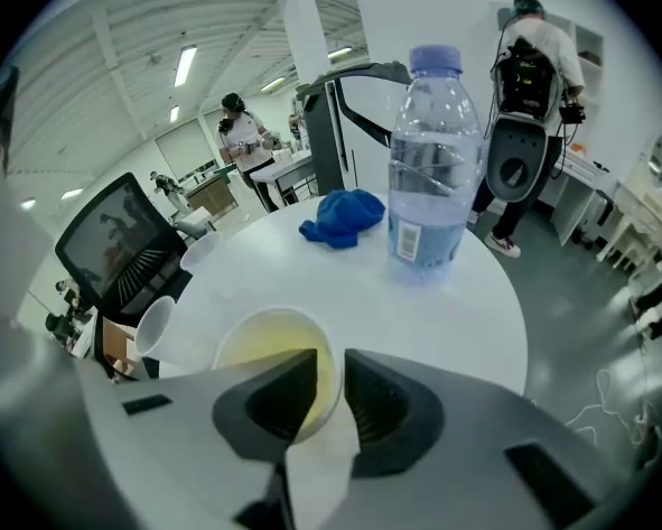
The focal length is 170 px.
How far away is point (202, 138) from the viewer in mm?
3636

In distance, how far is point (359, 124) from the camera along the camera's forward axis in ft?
2.424

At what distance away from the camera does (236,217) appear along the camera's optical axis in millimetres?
2626

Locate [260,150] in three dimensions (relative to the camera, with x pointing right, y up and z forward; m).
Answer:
(-0.691, 1.121, 1.395)

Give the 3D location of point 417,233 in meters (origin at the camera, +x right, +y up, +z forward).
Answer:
(0.063, 0.023, 0.114)

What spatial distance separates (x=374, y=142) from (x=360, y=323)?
38.17 inches

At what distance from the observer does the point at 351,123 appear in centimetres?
75.4

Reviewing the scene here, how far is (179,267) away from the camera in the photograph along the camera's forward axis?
24.57 inches

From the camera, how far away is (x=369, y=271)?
19.1 centimetres

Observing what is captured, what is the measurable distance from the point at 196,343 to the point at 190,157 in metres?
6.303

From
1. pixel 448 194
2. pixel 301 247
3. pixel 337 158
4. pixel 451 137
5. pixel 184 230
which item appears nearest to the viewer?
pixel 451 137

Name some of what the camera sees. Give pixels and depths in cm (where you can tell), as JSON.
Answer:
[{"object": "round white table", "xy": [458, 316], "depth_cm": 13.2}, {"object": "blue cloth", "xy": [344, 216], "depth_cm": 21.8}, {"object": "paper cup", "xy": [259, 344]}, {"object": "water bottle", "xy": [427, 171]}]

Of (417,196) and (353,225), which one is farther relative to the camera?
(353,225)

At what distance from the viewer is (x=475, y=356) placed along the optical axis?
0.348 ft

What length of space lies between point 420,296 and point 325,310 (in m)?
0.098

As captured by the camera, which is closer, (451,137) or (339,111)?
(451,137)

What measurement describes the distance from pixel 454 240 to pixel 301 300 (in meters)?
0.159

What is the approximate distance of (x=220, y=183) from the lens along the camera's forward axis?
2.544 m
